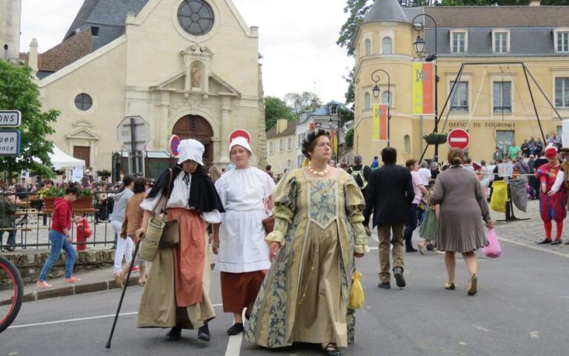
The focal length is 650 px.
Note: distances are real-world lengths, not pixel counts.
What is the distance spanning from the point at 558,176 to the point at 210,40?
114 feet

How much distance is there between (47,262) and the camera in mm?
11812

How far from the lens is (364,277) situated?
10.5m

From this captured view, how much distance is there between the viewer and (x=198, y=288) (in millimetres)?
6336

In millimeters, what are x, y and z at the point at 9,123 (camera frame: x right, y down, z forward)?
(-4695, -929, 11086)

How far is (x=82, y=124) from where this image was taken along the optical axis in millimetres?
41688

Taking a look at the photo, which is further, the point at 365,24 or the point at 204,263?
the point at 365,24

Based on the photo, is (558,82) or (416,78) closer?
(416,78)

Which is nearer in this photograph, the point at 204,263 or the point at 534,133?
the point at 204,263

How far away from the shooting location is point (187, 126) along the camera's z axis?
4478cm

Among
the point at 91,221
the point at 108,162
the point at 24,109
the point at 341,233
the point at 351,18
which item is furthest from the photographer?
the point at 351,18

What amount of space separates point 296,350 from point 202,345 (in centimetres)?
98

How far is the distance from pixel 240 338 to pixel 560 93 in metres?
46.6

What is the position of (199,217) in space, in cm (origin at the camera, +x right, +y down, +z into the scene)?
(-86, 40, 655)

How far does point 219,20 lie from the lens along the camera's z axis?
150 feet

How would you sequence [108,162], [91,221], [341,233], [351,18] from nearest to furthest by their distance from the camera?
[341,233]
[91,221]
[108,162]
[351,18]

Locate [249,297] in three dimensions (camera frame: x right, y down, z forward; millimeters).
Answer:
(-364, 1238, 6727)

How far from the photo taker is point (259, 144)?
153 ft

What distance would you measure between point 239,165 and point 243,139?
272 mm

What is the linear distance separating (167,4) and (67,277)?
35.4 m

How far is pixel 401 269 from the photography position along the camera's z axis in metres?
9.28

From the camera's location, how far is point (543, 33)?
48.4 metres

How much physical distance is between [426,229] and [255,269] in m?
7.29
